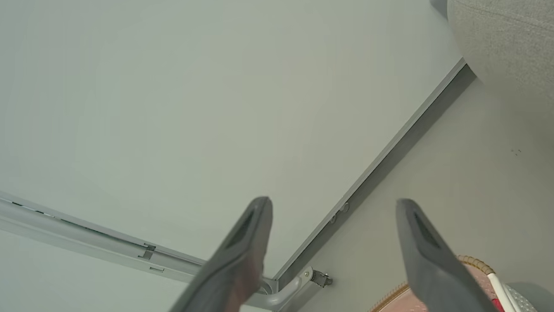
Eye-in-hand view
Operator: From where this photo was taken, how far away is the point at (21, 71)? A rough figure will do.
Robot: 72 centimetres.
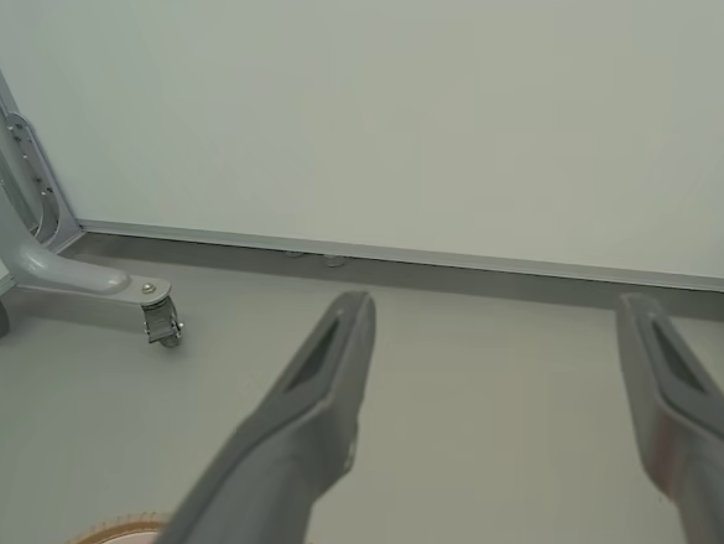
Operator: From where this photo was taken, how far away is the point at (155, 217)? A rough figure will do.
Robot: 89 centimetres.
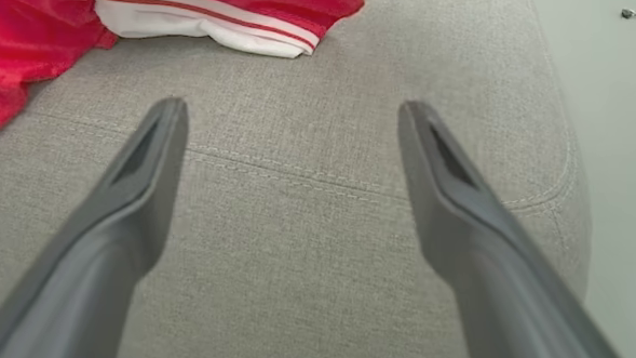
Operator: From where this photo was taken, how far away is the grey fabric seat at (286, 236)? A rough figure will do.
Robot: 30 centimetres.
